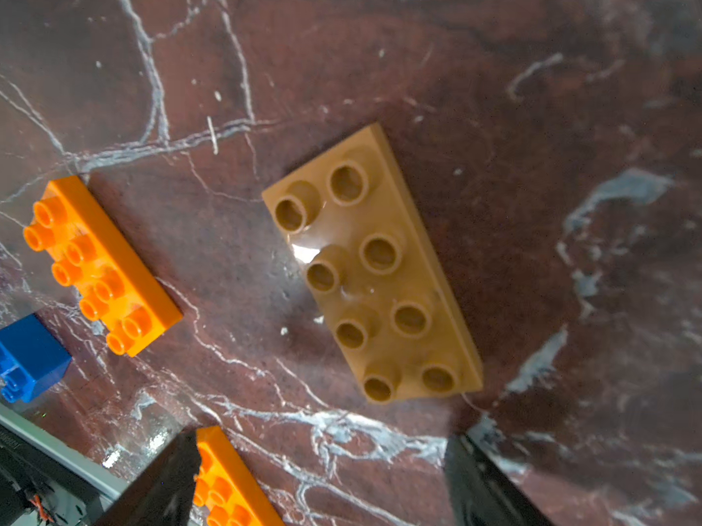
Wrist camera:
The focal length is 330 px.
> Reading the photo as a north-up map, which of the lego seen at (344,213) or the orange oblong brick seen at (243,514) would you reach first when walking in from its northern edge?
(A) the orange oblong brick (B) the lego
B
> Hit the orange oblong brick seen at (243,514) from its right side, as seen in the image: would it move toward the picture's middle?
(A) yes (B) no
B
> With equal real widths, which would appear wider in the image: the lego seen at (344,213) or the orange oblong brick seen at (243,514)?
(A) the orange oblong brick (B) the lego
B
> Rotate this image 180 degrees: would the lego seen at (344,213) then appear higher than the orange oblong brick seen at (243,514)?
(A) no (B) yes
A
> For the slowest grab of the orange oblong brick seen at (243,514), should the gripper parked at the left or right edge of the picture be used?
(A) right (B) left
A
